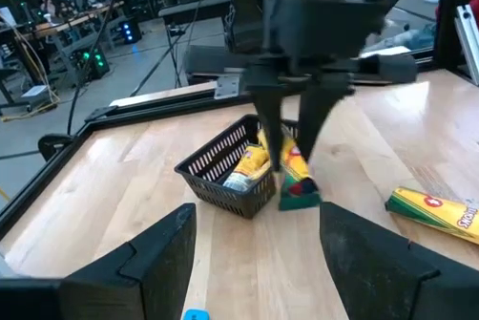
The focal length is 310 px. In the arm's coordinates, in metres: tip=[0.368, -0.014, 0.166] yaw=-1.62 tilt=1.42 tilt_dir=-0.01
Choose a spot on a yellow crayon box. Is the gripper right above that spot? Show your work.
Yellow crayon box: pixel (477, 225)
Going straight down, the gripper lands: below the picture
Gap right in the picture ≈ 0.172 m
Gap up in the picture ≈ 0.111 m
Picture right, in the arm's axes = (cos(yaw), sin(yaw)) = (cos(-1.62), sin(-1.62)) = (-0.049, -0.999)
Picture up, in the arm's axes = (-sin(yaw), cos(yaw)) = (0.999, -0.049)
Move = gap right × picture right + gap up × picture up = 0.172 × (-0.049, -0.999) + 0.111 × (0.999, -0.049) = (0.102, -0.177) m
New position = tip + move = (0.368, -0.014) + (0.102, -0.177) = (0.470, -0.191) m
Length of the move = √(0.102² + (-0.177)²) = 0.204 m
Lined up (within 0.02 m)? 0.204 ≥ 0.02, so no
